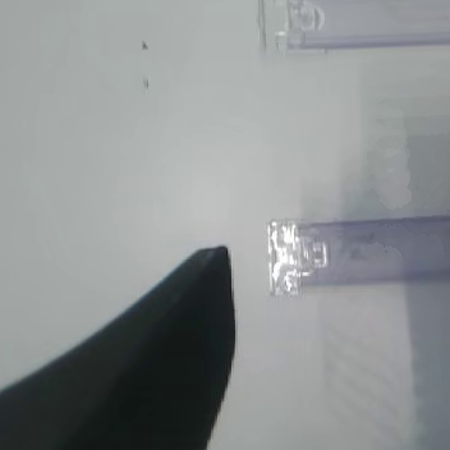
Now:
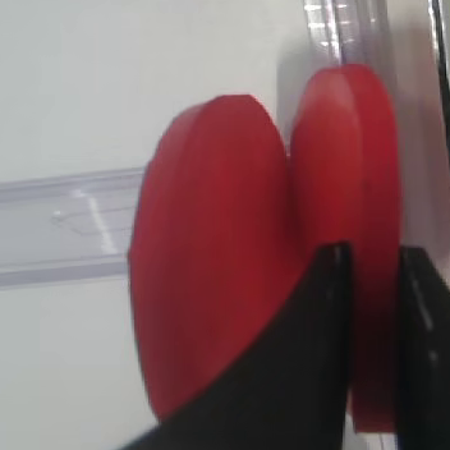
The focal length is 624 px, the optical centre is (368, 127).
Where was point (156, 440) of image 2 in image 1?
on the gripper
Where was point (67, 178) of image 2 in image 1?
out of view
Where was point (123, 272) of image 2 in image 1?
[421, 46]
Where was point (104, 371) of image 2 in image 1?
[396, 110]
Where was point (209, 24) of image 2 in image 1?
out of view
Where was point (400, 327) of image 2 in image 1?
on the gripper
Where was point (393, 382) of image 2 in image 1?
on the gripper
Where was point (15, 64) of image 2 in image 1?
out of view
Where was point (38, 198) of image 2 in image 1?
out of view
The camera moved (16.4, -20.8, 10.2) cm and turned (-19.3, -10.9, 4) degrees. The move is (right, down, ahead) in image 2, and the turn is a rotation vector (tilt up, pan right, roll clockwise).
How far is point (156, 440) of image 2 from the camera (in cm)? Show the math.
Match in image 1: it moves with the camera, so can't triangulate
Depth by eye ≈ 6.1 cm
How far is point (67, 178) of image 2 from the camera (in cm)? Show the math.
Match in image 1: out of view, so can't triangulate
Depth by eye ≈ 19.4 cm
